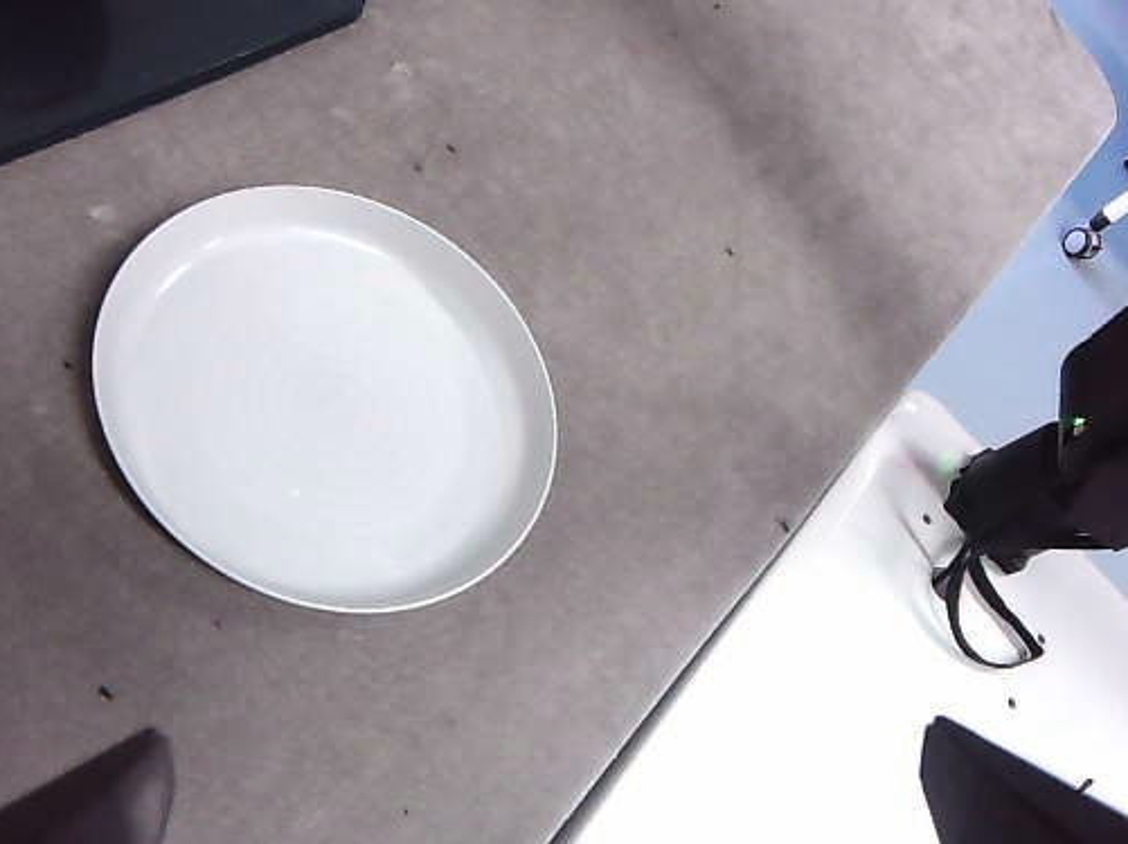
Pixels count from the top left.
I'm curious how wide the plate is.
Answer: About 0.187m across.
